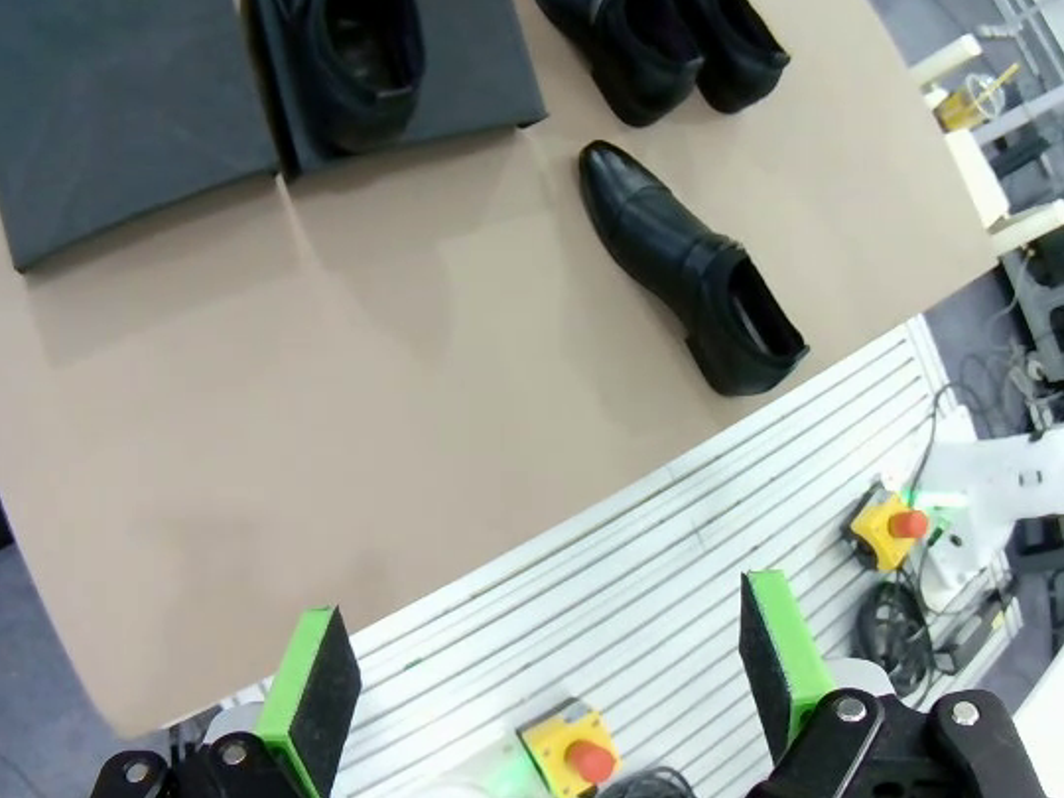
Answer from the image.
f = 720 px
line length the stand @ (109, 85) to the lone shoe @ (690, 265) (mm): 481
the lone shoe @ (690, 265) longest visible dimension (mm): 270
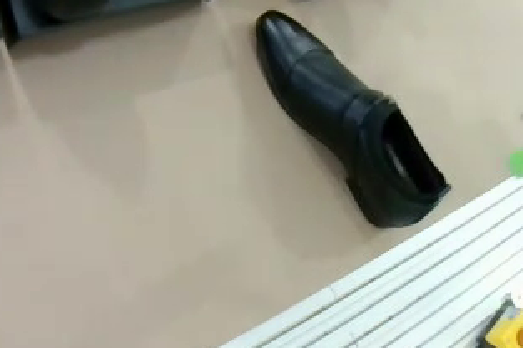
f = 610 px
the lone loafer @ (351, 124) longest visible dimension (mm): 269
